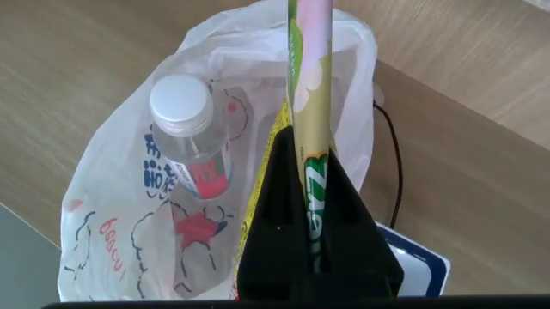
How far away from the viewer does the spot at pixel (522,208) sit in centimeters? 38.3 cm
Looking at this photo, would you say the spot at pixel (45,209) is nearer to the camera than the spot at pixel (387,40)? Return a boolean. true
How far is the spot at pixel (485,205) from where the picture was taken in centimeters? 37.9 cm
When you look at this photo, can you tell me which of the two, the spot at pixel (33,51) or the spot at pixel (52,233), is positioned farther away from the camera that took it? the spot at pixel (33,51)
Work out how far the spot at pixel (535,188) is from the camera's viewpoint. (in centimeters) 39.8 cm
How distant is the spot at pixel (535,188) from the spot at pixel (33,51) in centimeters? 74.7 cm
